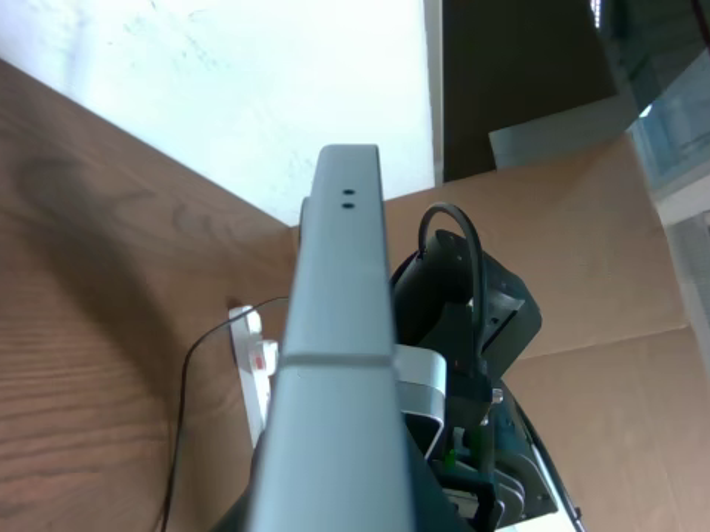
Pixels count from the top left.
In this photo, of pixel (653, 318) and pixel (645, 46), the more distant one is pixel (645, 46).
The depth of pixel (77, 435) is 38 cm.
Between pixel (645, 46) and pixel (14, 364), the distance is 351 cm.
